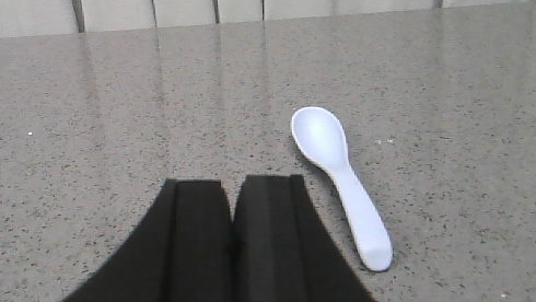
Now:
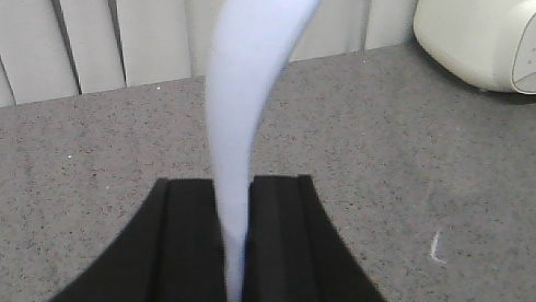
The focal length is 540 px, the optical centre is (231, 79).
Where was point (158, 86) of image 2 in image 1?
[296, 22]
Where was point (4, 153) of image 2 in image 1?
[142, 54]
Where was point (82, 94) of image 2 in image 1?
[219, 23]
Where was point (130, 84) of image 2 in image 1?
[268, 16]
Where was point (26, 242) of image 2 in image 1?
[155, 102]
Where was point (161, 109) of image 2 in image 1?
[299, 35]
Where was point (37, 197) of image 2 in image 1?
[169, 78]
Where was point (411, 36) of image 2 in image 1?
out of view
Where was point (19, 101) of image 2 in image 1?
[159, 24]
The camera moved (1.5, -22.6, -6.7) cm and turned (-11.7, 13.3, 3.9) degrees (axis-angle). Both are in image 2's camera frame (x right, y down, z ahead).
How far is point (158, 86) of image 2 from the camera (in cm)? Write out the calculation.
Same point in image 1: (296, 22)
Lens distortion: small
With the camera's turn undone = (296, 22) rotated by (11.7, -13.3, -3.9) degrees = (162, -94)
Parallax in y = -94 − 86 = -180 px
Pixels from centre = -94 − 79 = -173 px
Depth = (focal length × move down − pixels from centre × move ahead) ÷ parallax = (540 × (-22.6) − (-173) × (-6.7)) ÷ (-180) = (-12204 − 1159.1) ÷ (-180) = -13363.1 ÷ (-180) = 74.2 cm
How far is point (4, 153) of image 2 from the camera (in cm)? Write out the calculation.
Same point in image 1: (142, 54)
Lens distortion: small
With the camera's turn undone = (142, 54) rotated by (11.7, -13.3, -3.9) degrees = (-6, -54)
Parallax in y = -54 − 153 = -207 px
Pixels from centre = -54 − 79 = -133 px
Depth = (focal length × move down − pixels from centre × move ahead) ÷ parallax = (540 × (-22.6) − (-133) × (-6.7)) ÷ (-207) = (-12204 − 891.1) ÷ (-207) = -13095.1 ÷ (-207) = 63.3 cm
